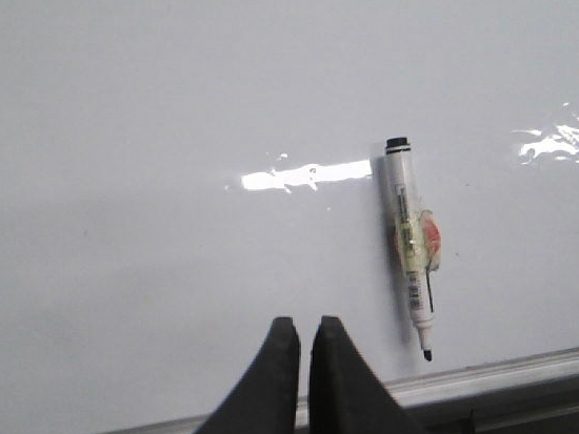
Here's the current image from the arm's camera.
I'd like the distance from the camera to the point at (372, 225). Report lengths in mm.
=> 322 millimeters
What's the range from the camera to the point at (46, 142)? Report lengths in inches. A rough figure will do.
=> 12 inches
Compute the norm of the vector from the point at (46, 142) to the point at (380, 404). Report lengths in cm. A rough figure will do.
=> 27 centimeters
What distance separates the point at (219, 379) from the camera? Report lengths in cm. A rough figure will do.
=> 31 centimeters
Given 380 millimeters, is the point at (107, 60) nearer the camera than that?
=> Yes
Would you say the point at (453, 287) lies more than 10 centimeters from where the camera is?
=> Yes
